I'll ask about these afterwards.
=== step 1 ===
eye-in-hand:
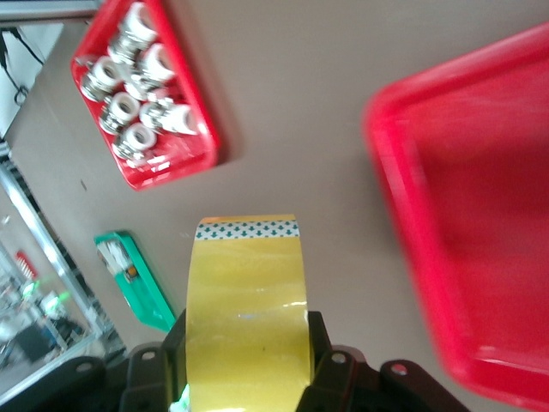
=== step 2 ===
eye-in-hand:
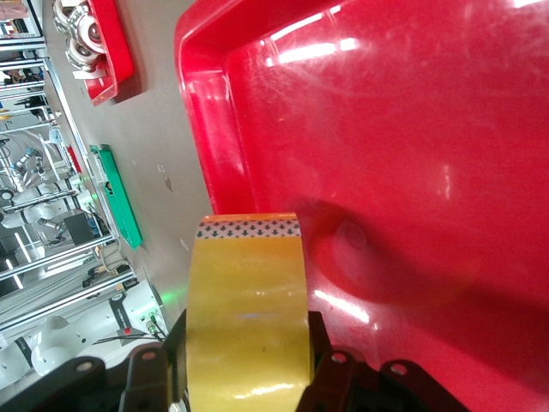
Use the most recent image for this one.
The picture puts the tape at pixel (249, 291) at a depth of 15.2 centimetres.
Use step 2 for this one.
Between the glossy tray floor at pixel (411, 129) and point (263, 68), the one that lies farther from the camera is point (263, 68).
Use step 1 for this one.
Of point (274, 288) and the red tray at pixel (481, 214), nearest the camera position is point (274, 288).
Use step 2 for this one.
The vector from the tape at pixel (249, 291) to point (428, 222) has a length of 8.5 centimetres.
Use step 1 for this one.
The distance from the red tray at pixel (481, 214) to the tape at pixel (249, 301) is 24.7 centimetres.
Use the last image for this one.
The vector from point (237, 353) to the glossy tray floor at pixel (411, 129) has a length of 11.9 centimetres.
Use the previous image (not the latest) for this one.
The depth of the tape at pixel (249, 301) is 15.0 centimetres.
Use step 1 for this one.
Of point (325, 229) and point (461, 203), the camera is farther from point (325, 229).
